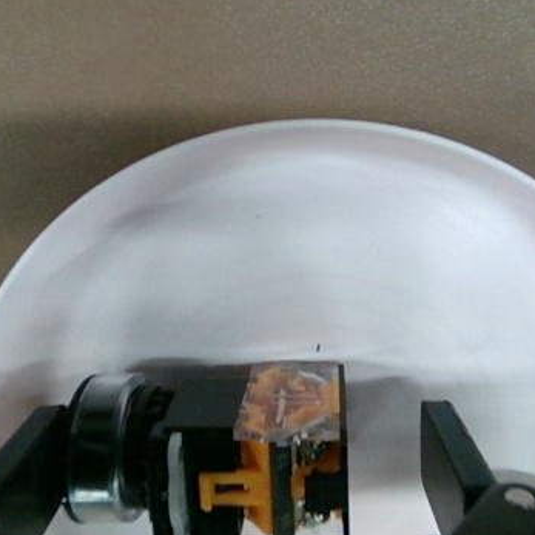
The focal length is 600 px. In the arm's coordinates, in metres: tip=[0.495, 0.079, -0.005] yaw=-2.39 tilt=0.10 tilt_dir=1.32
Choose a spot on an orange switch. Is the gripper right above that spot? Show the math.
Orange switch: at (245, 457)
Spot straight below the gripper: (244, 413)
Error right in the image ≈ 0.005 m
Error up in the image ≈ 0.008 m (as if seen from straight overhead; perspective puts the point's pixel below the landing spot)
Image right, in the arm's axes = (cos(yaw), sin(yaw)) = (cos(-2.39), sin(-2.39)) = (-0.731, -0.683)
Image up, in the arm's axes = (-sin(yaw), cos(yaw)) = (0.683, -0.731)
Move = error right * image right + error up * image up = 0.005 * (-0.731, -0.683) + 0.008 * (0.683, -0.731) = (0.002, -0.009) m
Target = tip + move = (0.495, 0.079) + (0.002, -0.009) = (0.497, 0.070) m
Length of the move = sqrt(0.002^2 + (-0.009)^2) = 0.009 m
Lined up (within 0.02 m)? 0.009 < 0.02, so yes
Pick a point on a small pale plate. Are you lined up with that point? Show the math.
Small pale plate: at (404, 258)
Spot straight below the gripper: (244, 413)
Error right in the image ≈ 0.042 m
Error up in the image ≈ 0.045 m
Image right, in the arm's axes = (cos(yaw), sin(yaw)) = (cos(-2.39), sin(-2.39)) = (-0.731, -0.683)
Image up, in the arm's axes = (-sin(yaw), cos(yaw)) = (0.683, -0.731)
Move = error right * image right + error up * image up = 0.042 * (-0.731, -0.683) + 0.045 * (0.683, -0.731) = (0.000, -0.062) m
Target = tip + move = (0.495, 0.079) + (0.000, -0.062) = (0.495, 0.017) m
Length of the move = sqrt(0.000^2 + (-0.062)^2) = 0.062 m
Lined up (within 0.02 m)? 0.062 >= 0.02, so no
